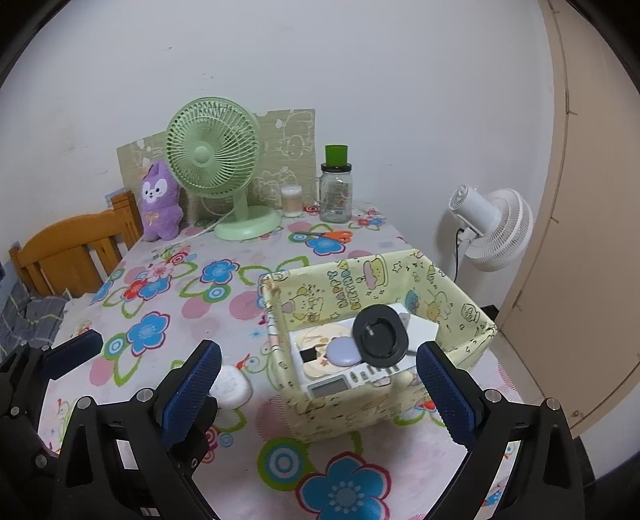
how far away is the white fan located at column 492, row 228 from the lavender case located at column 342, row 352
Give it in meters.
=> 0.638
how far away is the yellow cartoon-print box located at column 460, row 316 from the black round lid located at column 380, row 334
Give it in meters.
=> 0.088
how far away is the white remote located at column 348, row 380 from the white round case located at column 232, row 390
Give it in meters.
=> 0.121
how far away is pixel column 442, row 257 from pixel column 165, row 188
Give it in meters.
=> 0.970
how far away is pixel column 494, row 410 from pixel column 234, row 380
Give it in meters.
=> 0.245
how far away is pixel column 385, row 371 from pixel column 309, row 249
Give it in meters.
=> 0.311
